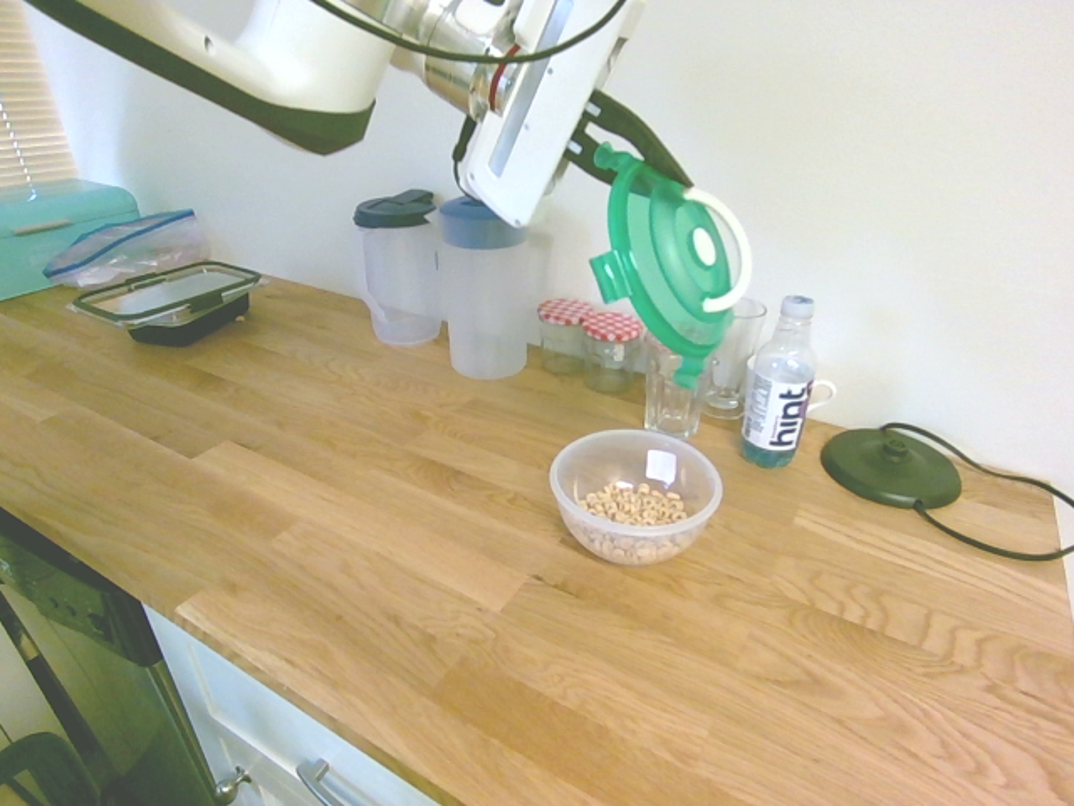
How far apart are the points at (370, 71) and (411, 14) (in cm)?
5.8
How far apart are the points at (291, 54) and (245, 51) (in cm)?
3.0
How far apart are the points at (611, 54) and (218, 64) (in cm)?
27.5
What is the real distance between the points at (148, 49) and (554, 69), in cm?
26.9
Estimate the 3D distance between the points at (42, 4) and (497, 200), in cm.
31.8
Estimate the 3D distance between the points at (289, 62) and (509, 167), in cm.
17.8
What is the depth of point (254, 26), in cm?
45.2
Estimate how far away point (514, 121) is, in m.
0.529
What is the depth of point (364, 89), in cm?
48.6
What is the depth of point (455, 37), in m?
0.495
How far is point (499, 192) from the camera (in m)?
0.557
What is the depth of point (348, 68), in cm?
46.3
